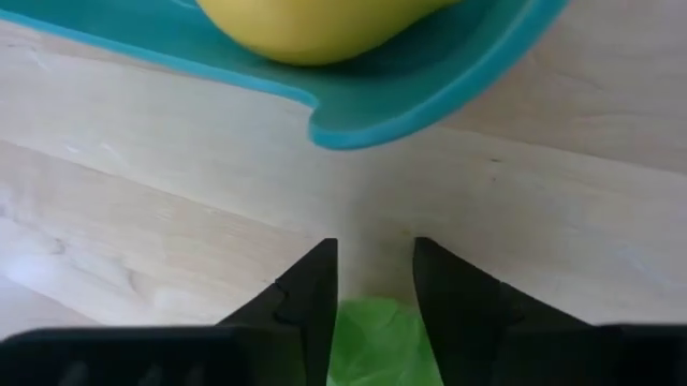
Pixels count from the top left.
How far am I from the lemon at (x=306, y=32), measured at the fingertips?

71 mm

